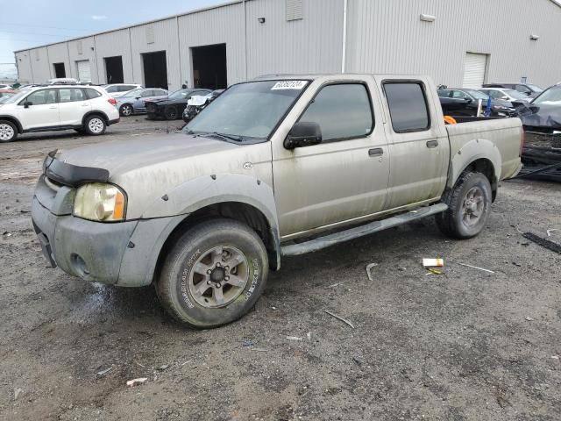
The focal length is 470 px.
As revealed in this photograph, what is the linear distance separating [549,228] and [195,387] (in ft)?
16.6

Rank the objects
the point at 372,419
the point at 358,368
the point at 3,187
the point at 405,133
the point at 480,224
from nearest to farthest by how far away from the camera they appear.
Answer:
1. the point at 372,419
2. the point at 358,368
3. the point at 405,133
4. the point at 480,224
5. the point at 3,187

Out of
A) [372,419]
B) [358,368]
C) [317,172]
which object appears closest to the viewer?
[372,419]

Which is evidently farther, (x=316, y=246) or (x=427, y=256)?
(x=427, y=256)

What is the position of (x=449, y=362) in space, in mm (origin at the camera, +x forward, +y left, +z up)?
(3033, -1086, -979)

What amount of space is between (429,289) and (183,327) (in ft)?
6.99

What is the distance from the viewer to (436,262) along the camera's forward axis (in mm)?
4676

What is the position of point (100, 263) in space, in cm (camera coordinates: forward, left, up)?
(295, 113, -33)

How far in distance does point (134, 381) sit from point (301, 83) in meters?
2.60

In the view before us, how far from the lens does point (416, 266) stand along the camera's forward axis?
467 centimetres

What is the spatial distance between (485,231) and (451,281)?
1791 mm

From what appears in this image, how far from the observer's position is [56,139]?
616 inches

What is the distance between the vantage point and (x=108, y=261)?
9.64ft

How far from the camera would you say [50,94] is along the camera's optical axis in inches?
588

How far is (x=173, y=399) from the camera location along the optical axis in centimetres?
269

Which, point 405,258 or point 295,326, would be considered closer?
point 295,326

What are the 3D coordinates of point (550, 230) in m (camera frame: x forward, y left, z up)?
(5.86, -3.35, -0.25)

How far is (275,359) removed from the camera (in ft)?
10.1

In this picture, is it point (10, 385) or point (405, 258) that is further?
point (405, 258)

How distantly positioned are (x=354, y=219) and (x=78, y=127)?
13832 millimetres

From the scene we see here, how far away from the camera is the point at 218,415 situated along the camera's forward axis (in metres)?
2.56

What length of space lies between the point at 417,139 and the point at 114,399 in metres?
3.43

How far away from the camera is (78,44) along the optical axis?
142 ft
